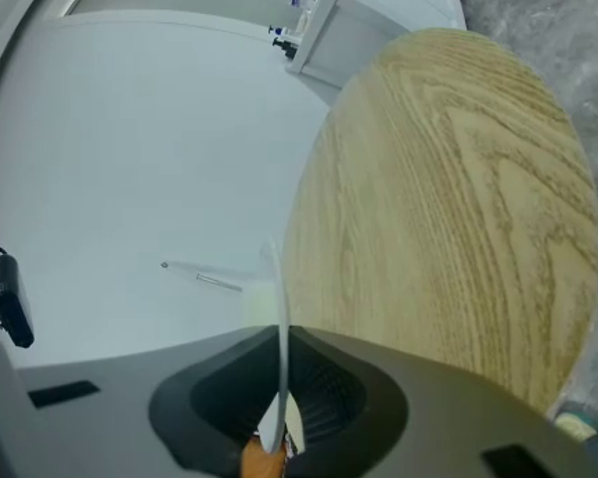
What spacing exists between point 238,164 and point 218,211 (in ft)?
0.687

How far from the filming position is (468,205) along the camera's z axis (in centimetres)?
10.6

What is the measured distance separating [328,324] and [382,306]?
0.106 m

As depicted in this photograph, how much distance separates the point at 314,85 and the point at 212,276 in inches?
37.62

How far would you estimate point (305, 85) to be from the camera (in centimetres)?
79.9

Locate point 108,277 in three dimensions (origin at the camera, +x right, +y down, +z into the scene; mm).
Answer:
(-848, 184, 742)

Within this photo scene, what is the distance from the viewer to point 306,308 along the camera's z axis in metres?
0.345

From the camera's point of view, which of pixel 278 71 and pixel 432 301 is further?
pixel 278 71

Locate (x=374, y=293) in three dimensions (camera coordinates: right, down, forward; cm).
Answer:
(6.8, 4.9, 18.4)

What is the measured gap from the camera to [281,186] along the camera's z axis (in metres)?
0.860

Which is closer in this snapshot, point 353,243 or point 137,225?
point 353,243

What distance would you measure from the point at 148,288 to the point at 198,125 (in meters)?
0.731

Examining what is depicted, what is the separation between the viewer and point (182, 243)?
802 mm

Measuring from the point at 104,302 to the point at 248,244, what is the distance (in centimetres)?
75.8

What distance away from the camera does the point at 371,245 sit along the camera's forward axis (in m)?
0.202

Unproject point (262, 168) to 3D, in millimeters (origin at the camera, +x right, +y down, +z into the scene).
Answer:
(-150, -289, 828)

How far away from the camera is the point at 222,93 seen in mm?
729

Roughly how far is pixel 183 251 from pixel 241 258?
0.810 feet

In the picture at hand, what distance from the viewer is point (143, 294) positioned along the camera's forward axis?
0.795m

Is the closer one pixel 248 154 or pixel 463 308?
pixel 463 308

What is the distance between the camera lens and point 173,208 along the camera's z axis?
2.526 feet

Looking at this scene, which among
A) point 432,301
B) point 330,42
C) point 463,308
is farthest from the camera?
point 330,42

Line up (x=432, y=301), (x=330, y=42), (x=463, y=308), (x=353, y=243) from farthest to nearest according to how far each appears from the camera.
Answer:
(x=330, y=42)
(x=353, y=243)
(x=432, y=301)
(x=463, y=308)
